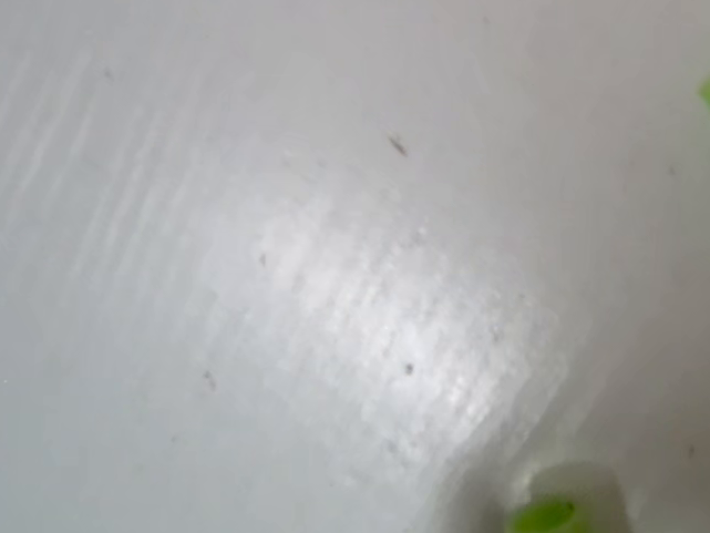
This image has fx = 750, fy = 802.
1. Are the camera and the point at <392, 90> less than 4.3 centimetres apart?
no
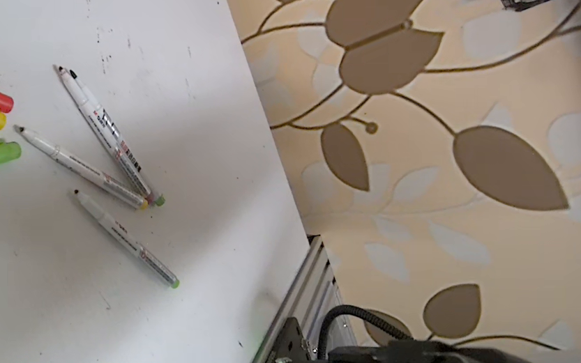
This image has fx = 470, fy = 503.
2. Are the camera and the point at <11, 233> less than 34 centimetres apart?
yes
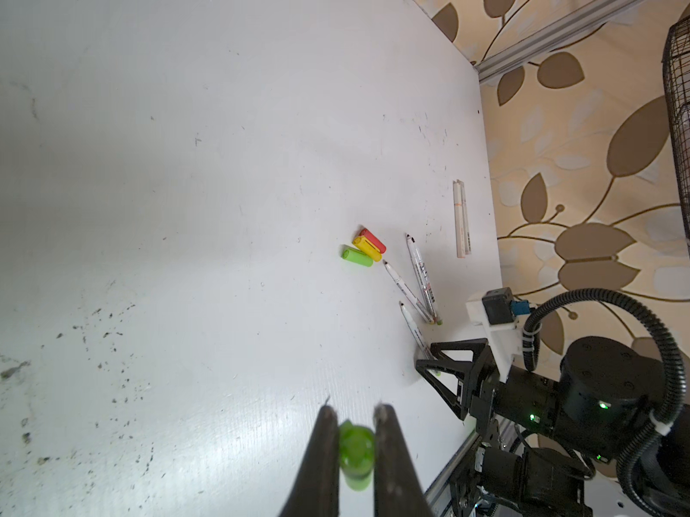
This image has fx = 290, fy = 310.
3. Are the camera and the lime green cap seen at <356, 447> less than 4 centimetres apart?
no
